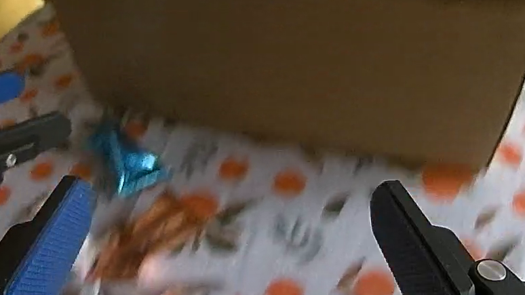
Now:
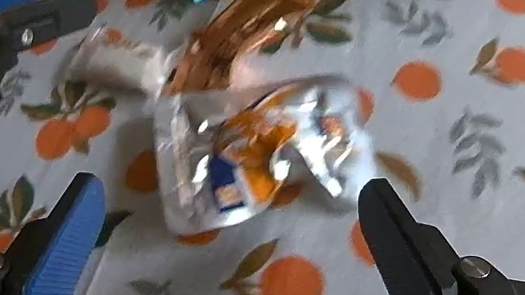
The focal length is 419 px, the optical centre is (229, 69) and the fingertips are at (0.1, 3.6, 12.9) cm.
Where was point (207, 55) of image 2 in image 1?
[124, 249]
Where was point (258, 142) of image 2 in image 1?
out of view
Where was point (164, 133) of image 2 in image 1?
out of view
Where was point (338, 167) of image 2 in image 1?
out of view
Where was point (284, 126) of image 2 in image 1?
out of view
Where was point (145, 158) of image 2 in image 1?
out of view
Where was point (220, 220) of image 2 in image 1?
out of view
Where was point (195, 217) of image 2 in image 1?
out of view
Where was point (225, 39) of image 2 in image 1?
[138, 239]
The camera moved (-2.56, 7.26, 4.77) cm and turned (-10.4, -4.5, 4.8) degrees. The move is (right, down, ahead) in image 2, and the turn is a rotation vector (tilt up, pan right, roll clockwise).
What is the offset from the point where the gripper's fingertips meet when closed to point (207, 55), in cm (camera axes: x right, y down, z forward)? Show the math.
In image 1: (124, 249)
Lens distortion: too large to triangulate
Estimated depth ≈ 18.6 cm
Right of the camera = (x - centre x) × depth / focal length = (207 - 229) × 18.6 / 419 = -1.0 cm
Down from the camera = (y - centre y) × depth / focal length = (55 - 69) × 18.6 / 419 = -0.6 cm
From the fingertips = (right, down, depth) - fingertips = (-1.0, -0.6, 18.6) - (0.1, 3.6, 12.9) = (-1.1, -4.2, 5.7) cm
Would closing now pinch that exact spot? no
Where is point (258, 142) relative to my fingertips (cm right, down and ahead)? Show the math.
In image 1: out of view, so can't triangulate
Estimated depth ≈ 14.3 cm
Right of the camera = (x - centre x) × depth / focal length = (258 - 229) × 14.3 / 419 = 1.0 cm
Down from the camera = (y - centre y) × depth / focal length = (142 - 69) × 14.3 / 419 = 2.5 cm
From the fingertips = (right, down, depth) - fingertips = (1.0, 2.5, 14.3) - (0.1, 3.6, 12.9) = (0.9, -1.1, 1.4) cm
Would closing now pinch that exact spot? no
